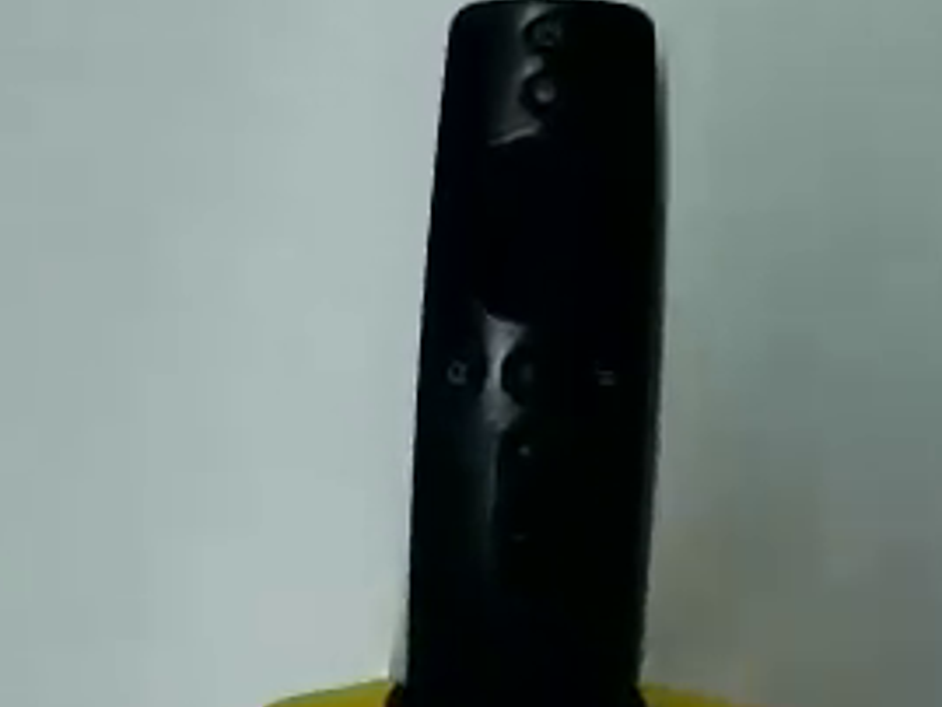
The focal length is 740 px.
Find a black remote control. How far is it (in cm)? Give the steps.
Position in the image: (544, 264)
Opposite edges: (419, 418), (653, 432)
Size in pixels = sqrt((653 - 419)^2 + (432 - 418)^2) = 234 px
Real size ≈ 3.5 cm
Depth = focal length * real size / size in pixels = 740 * 3.5 / 234 = 11.1 cm
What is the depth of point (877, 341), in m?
0.126
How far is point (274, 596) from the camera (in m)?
0.124
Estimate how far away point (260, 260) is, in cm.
13.2
